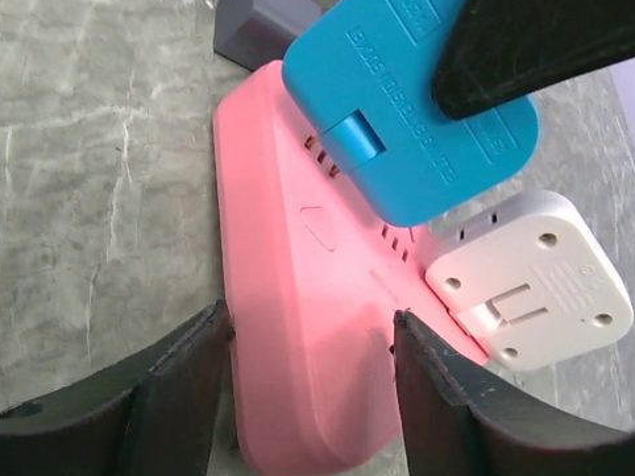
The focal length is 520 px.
If the image were wrongly displayed as its mirror image, which way would one look from the small grey block seen at (261, 13) to find the white adapter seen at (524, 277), right or left? left
With x increasing to the right across the image, is the x-coordinate of the small grey block seen at (261, 13) greater than that of the white adapter? no
